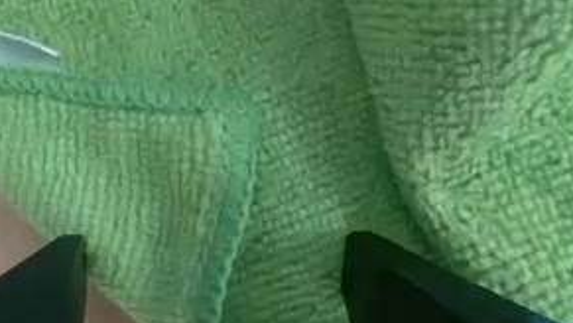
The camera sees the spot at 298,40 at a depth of eleven centimetres.
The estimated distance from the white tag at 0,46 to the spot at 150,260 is five centimetres.
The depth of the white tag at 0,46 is eleven centimetres.
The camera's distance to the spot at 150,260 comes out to ten centimetres.
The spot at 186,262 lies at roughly eleven centimetres from the camera.
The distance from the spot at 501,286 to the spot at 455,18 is four centimetres.
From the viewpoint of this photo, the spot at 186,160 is eleven centimetres away.
